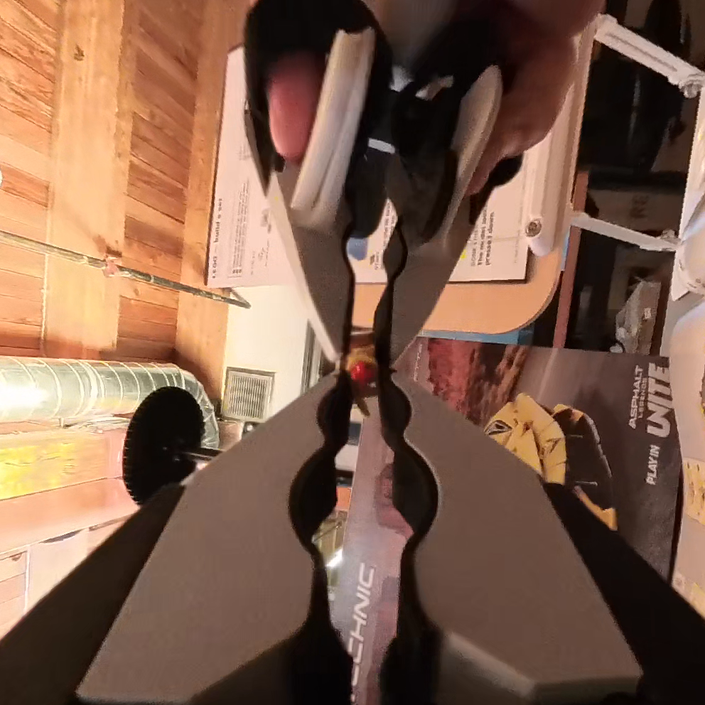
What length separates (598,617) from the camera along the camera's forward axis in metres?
0.068

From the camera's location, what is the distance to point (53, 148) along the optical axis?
3364mm

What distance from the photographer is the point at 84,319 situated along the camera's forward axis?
3.244m

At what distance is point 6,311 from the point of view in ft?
10.248

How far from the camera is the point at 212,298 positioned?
13.249ft

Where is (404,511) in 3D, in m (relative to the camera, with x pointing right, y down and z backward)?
(0.010, 0.032, -0.110)

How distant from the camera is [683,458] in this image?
388 mm

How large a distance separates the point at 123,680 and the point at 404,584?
3.6 centimetres

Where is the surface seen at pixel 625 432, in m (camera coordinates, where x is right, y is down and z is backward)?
(0.214, 0.066, -0.434)

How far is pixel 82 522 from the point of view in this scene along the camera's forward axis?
281.9 centimetres

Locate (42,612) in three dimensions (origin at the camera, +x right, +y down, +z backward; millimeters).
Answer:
(-39, 34, -70)

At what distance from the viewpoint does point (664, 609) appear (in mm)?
68

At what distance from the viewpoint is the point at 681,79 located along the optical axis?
520 millimetres
